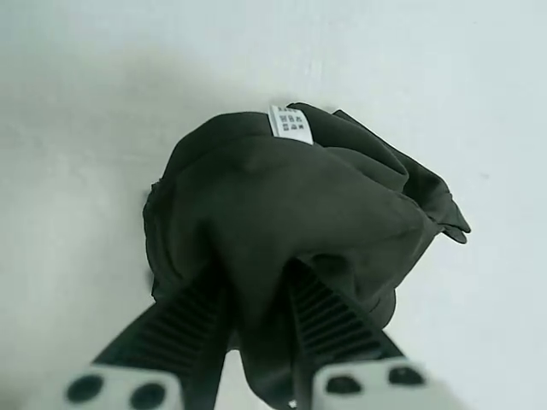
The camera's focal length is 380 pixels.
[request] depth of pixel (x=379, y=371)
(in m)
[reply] 0.077
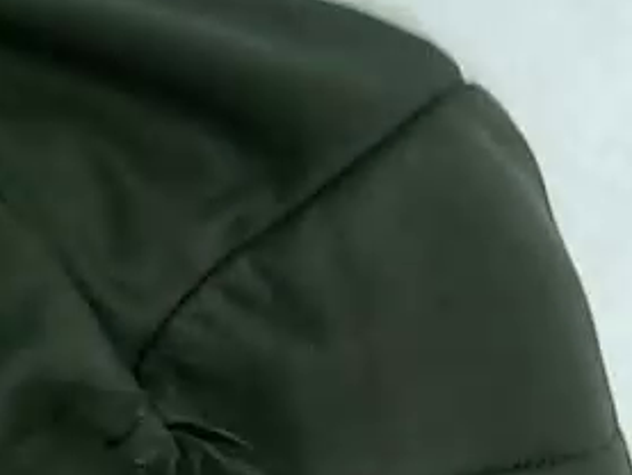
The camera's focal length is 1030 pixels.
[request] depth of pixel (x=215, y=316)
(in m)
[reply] 0.199
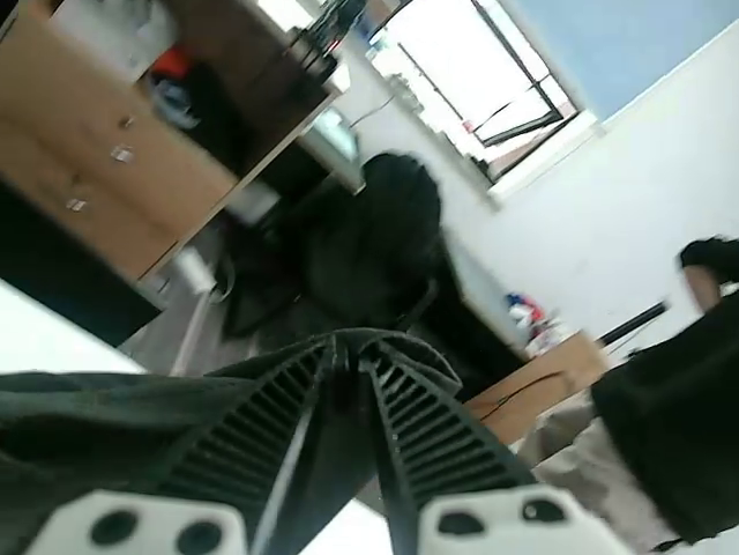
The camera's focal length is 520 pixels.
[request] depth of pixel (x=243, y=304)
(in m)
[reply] 1.938
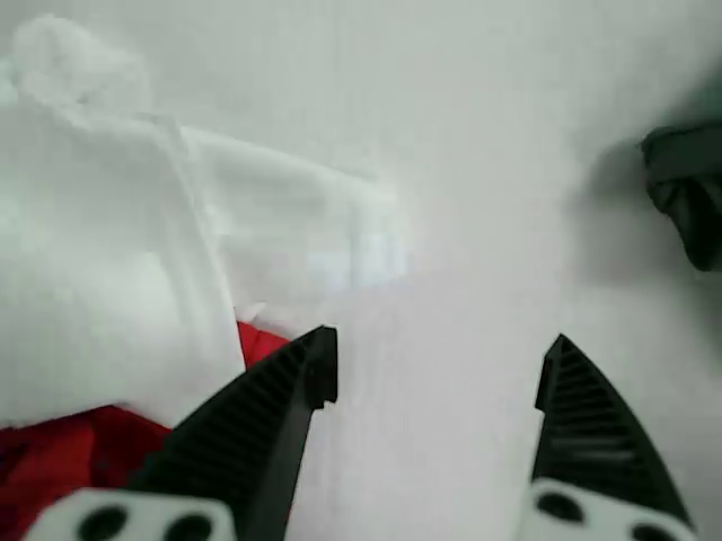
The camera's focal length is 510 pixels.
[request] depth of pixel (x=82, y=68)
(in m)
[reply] 0.172
